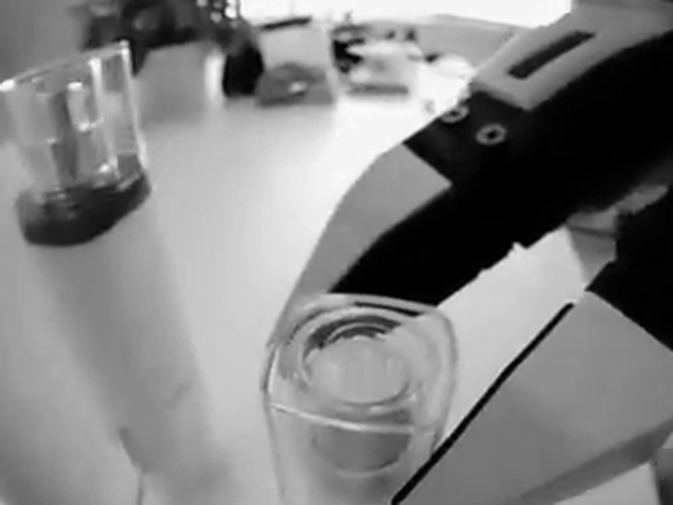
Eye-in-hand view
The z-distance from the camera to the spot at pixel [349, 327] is 7 cm.
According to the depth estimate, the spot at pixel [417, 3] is 192 cm from the camera.
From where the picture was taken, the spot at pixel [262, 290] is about 30 cm away.
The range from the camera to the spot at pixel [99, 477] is 11 cm.
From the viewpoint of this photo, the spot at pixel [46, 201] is 11 cm away.
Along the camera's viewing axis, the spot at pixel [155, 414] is 14 cm out.
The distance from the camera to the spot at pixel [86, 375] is 13 cm.
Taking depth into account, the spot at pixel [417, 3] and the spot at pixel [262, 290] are 206 cm apart.
